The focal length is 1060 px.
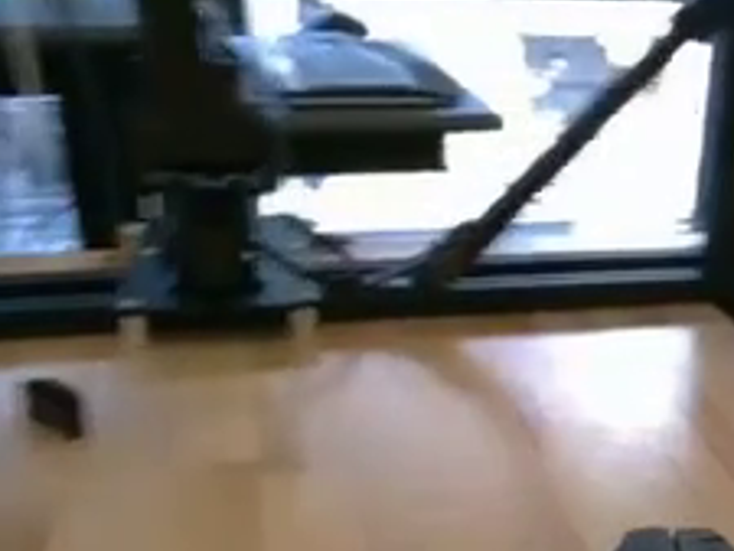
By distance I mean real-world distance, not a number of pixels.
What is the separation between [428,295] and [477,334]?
0.165 feet

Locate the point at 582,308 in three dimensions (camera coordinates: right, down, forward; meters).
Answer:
(0.156, 0.023, 0.755)

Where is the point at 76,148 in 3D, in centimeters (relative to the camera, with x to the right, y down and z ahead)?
(-27.3, -11.9, 110.2)

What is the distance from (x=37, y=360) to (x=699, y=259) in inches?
17.97

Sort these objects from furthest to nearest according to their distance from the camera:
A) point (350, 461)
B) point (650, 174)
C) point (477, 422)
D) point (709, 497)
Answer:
point (650, 174) > point (477, 422) > point (350, 461) > point (709, 497)

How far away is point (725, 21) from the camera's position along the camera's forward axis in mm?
689

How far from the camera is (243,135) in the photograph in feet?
2.21

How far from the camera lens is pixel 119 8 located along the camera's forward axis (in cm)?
112.9

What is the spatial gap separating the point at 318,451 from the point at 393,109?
22.14 inches

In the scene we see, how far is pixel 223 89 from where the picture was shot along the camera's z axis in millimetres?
658

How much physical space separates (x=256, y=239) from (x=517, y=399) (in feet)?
0.80

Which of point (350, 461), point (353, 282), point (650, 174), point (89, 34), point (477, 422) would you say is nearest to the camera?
point (350, 461)

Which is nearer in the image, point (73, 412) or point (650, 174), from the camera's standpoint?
point (73, 412)

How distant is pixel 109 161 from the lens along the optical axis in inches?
43.34

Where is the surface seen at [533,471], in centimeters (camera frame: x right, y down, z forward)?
(8.5, 10.0, 53.0)

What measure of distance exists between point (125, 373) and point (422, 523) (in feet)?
0.81

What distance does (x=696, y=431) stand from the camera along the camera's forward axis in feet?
1.85

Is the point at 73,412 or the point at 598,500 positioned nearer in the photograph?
the point at 598,500

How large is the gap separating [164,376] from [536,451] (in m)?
0.23

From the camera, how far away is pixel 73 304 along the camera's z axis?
72.4cm

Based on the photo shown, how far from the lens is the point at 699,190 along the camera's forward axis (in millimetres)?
746

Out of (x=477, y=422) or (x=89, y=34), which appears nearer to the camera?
(x=477, y=422)

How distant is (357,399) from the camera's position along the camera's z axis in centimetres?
61.8
